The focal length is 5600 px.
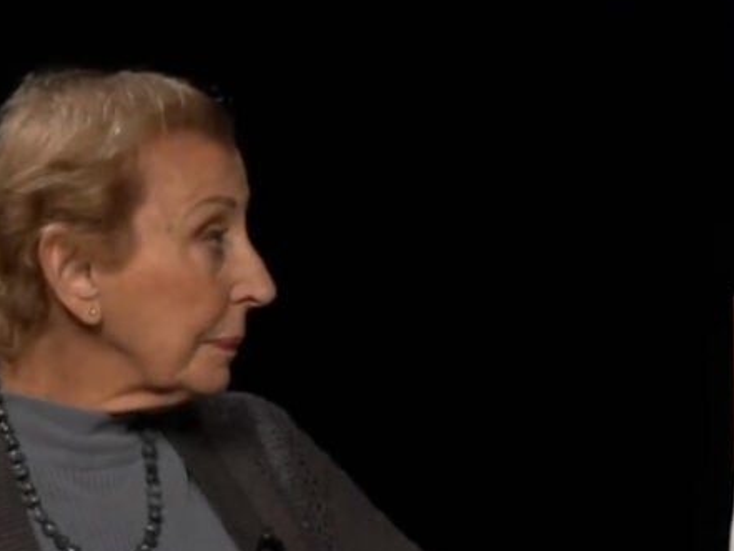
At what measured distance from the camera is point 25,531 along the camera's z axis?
554cm

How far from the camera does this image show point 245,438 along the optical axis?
5.99 meters

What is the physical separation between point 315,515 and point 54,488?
40 centimetres

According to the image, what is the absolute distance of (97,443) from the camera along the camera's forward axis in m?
5.71

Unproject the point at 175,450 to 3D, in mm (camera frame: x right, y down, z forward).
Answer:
(-201, 183, 5880)

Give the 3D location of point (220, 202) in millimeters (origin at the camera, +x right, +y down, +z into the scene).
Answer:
(-148, -74, 5653)

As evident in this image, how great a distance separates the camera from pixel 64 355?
569 cm

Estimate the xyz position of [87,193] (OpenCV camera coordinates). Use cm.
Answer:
(-28, -8, 554)

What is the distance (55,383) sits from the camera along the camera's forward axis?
5.70m

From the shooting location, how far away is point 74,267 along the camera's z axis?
220 inches

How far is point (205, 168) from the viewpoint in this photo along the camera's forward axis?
5654mm

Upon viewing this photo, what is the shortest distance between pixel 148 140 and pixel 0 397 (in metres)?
0.30

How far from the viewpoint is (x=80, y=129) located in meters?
5.58

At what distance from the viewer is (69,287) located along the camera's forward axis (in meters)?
5.59
